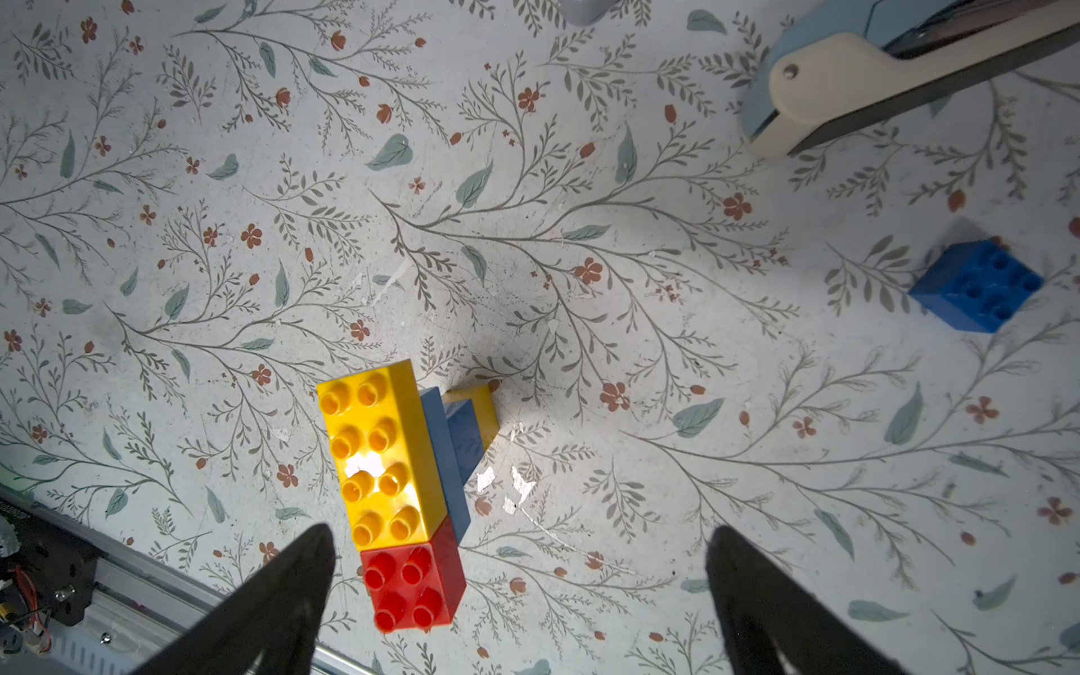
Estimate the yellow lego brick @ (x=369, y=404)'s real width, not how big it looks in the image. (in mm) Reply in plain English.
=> The yellow lego brick @ (x=369, y=404) measures 36 millimeters across.
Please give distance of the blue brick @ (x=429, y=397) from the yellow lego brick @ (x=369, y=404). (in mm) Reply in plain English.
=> A string stretched from the blue brick @ (x=429, y=397) to the yellow lego brick @ (x=369, y=404) would measure 31 millimeters.
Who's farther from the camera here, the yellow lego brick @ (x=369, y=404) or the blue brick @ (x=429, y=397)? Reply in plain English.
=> Of the yellow lego brick @ (x=369, y=404) and the blue brick @ (x=429, y=397), the one farther from the camera is the blue brick.
